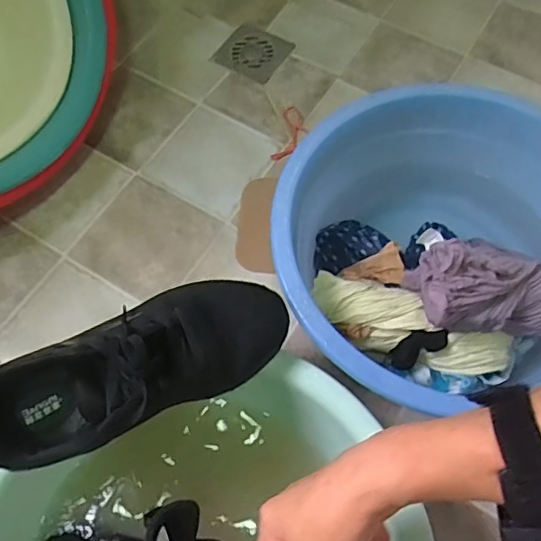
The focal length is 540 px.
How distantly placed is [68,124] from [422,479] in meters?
0.622

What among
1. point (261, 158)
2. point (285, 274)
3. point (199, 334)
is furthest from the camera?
point (261, 158)

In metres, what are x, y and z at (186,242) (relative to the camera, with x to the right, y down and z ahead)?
(-0.110, -0.037, 0.708)

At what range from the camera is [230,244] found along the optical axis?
0.703m

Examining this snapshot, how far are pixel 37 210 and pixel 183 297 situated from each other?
1.216 feet

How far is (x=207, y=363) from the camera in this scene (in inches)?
17.43

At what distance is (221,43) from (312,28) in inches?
5.99

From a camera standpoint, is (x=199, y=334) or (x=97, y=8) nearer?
(x=199, y=334)

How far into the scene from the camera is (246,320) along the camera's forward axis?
47.2cm

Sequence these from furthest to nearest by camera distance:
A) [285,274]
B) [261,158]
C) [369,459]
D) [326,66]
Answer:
[326,66] > [261,158] > [285,274] > [369,459]

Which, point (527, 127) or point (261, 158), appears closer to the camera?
point (527, 127)

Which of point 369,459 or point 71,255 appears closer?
point 369,459

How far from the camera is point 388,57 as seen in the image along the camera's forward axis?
33.65 inches

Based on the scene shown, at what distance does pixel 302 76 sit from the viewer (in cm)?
83.3

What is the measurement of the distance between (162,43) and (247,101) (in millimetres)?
181

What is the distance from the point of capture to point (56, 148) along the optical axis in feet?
2.285

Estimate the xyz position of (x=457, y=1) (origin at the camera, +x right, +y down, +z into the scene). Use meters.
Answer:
(0.318, -0.457, 0.913)

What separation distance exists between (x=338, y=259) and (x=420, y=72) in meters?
0.394

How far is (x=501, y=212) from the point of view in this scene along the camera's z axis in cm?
64.8

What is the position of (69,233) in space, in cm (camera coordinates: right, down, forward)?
(-26.6, -4.9, 70.9)

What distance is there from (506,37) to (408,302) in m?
0.563

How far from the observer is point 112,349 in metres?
0.404

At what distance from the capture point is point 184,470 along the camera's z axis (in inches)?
21.57
